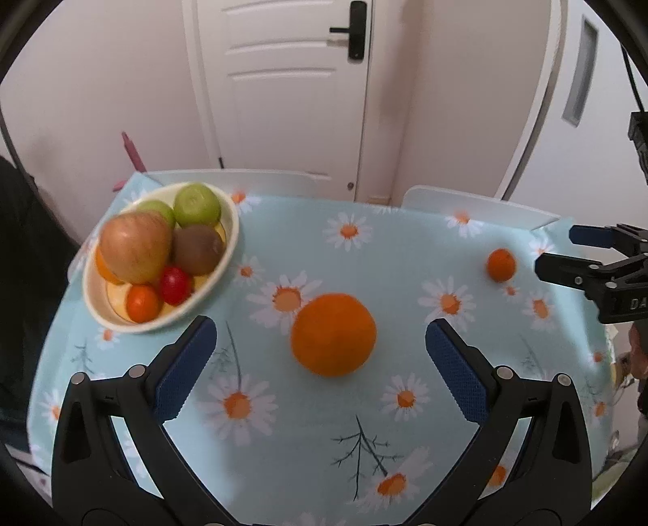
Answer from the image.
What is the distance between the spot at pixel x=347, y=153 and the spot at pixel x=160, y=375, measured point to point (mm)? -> 1210 millimeters or so.
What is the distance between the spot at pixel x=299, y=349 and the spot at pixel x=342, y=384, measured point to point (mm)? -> 50 millimeters or so.
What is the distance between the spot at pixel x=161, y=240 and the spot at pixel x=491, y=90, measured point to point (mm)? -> 527 millimeters or so.
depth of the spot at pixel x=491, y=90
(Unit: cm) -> The spot at pixel x=491, y=90 sits about 30.0 centimeters away.
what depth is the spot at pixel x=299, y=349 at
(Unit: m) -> Estimated at 0.154 meters.
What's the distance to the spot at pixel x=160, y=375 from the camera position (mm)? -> Roughly 60 millimeters from the viewpoint.
